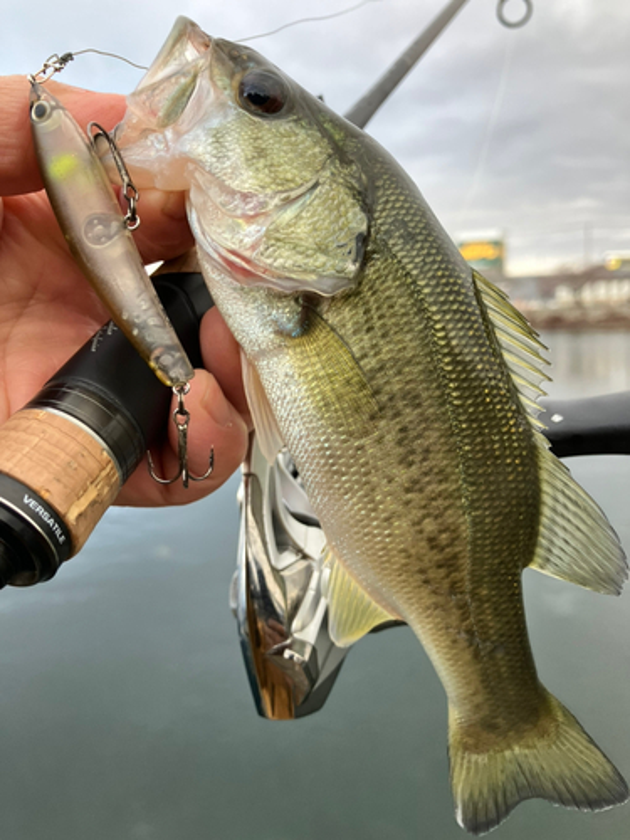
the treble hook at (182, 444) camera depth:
143 millimetres
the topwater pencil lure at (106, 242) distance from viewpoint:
129 millimetres
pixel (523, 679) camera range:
175 millimetres
